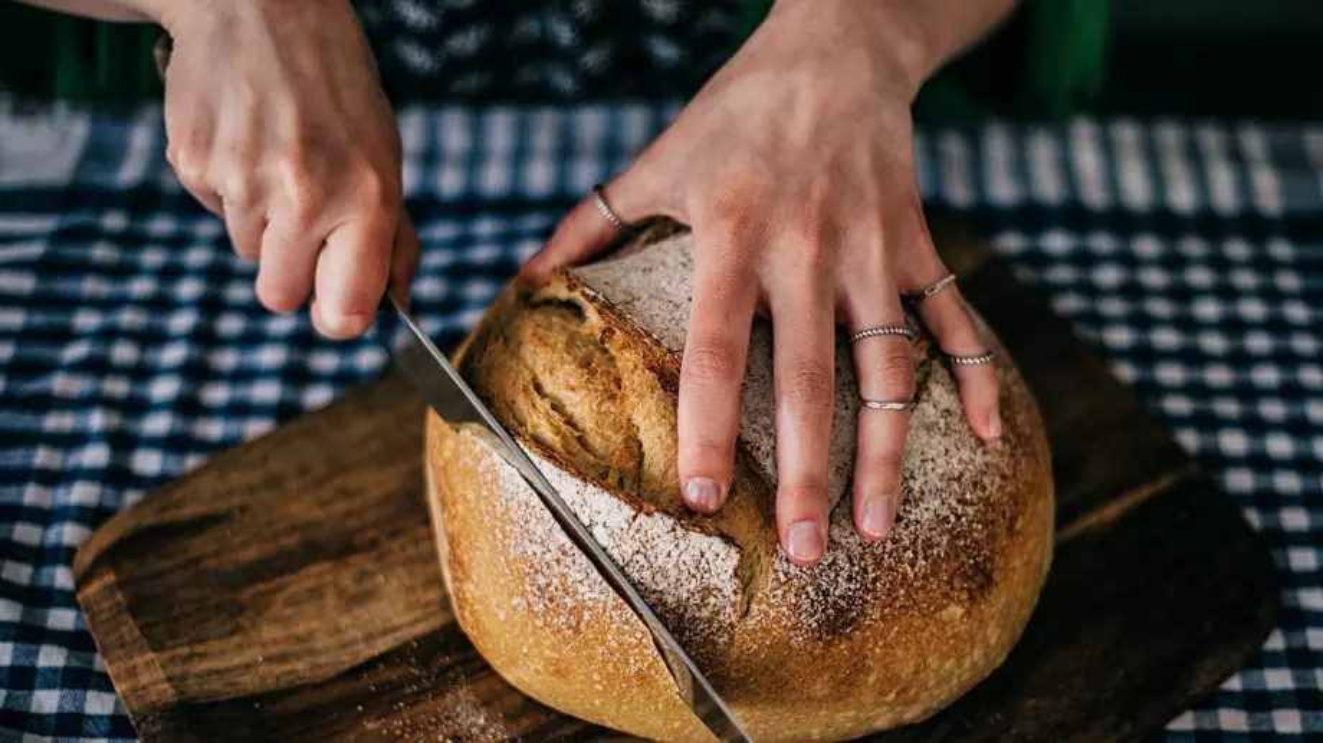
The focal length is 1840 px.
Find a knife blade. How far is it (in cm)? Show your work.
Position in the image: (478, 413)
Opposite edges: (383, 305), (745, 740)
Apparent size = √((745 − 383)² + (740 − 305)²) = 566 px
True size ≈ 17.5 cm
Distance = focal length × true size / apparent size = 1840 × 17.5 / 566 = 56.9 cm
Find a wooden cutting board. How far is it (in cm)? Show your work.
Position in the image: (393, 660)
Opposite edges: (82, 600), (1264, 556)
Apparent size = √((1264 − 82)² + (600 − 556)²) = 1183 px
True size ≈ 40.9 cm
Distance = focal length × true size / apparent size = 1840 × 40.9 / 1183 = 63.6 cm
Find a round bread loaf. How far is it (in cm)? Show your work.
Position in the image: (726, 558)
Opposite edges: (429, 441), (1028, 614)
Apparent size = √((1028 − 429)² + (614 − 441)²) = 623 px
True size ≈ 19.3 cm
Distance = focal length × true size / apparent size = 1840 × 19.3 / 623 = 57.0 cm
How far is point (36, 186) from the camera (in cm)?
78.6
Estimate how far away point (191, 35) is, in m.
0.568
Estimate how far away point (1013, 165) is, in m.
0.825
